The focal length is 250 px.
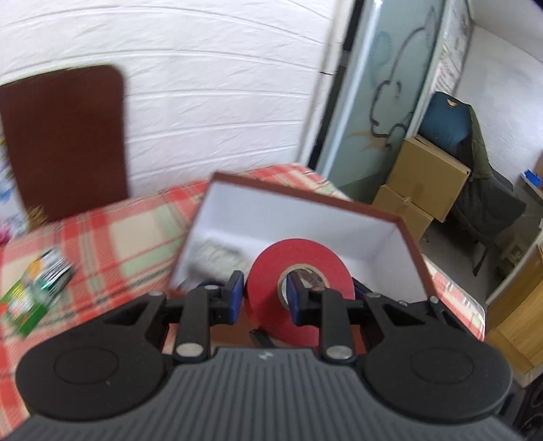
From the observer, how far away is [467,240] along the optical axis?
57.97 inches

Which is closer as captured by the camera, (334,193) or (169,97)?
(169,97)

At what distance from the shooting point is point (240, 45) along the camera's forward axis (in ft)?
1.253

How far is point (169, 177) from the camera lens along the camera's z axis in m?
0.457

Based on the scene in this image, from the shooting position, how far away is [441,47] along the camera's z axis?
856mm

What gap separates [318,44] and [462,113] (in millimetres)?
1030

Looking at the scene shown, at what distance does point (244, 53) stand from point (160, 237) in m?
0.357

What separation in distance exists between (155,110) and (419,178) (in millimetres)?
1114

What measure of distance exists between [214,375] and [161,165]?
439mm

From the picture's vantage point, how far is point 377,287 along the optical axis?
344mm

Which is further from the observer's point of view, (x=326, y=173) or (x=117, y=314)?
(x=326, y=173)

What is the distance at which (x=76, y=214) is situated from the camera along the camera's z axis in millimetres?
327

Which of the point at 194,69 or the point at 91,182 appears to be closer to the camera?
the point at 91,182

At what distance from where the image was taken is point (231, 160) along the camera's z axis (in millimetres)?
545

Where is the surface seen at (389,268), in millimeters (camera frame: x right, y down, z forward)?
(180, 72, 328)

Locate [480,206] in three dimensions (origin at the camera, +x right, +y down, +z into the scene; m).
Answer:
(1.207, -0.064, 1.020)

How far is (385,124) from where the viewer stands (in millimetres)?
941

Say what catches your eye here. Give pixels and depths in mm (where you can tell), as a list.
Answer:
- plaid-covered bench (112, 231): 313 mm
- green pack (34, 291)
- open white-lined box (305, 217): 337 mm
